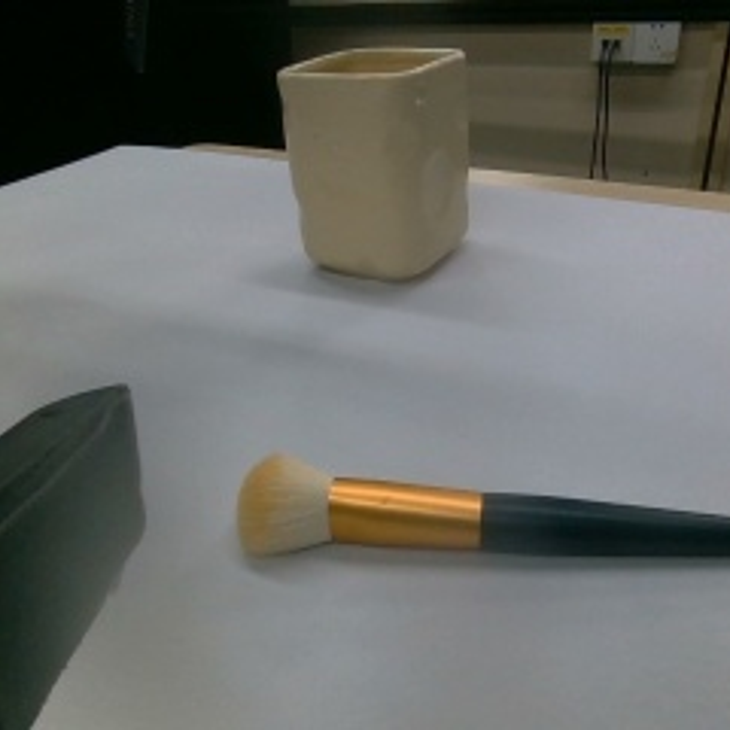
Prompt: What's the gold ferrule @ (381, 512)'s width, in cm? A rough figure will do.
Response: 2 cm

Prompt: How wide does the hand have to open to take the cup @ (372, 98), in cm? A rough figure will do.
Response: 10 cm

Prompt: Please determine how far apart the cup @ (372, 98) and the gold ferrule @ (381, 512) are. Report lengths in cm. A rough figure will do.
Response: 20 cm

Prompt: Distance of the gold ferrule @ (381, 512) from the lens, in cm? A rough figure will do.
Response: 20 cm

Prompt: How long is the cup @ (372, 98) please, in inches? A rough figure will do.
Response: 5 in

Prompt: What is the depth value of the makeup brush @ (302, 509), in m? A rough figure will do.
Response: 0.20 m

